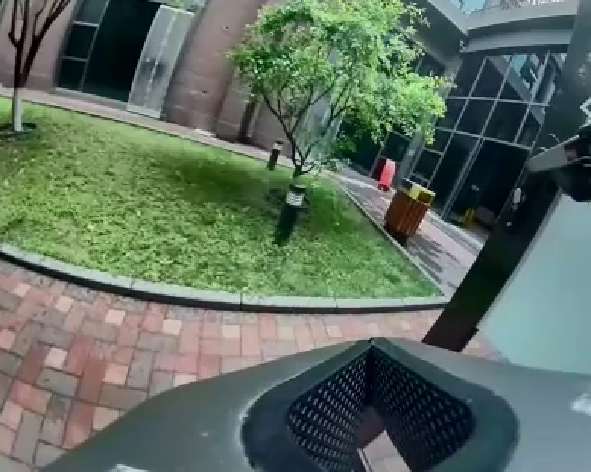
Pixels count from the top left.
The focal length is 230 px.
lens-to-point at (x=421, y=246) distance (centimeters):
288
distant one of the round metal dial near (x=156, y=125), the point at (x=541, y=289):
Not visible
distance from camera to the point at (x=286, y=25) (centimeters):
189
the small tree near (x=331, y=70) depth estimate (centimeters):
175
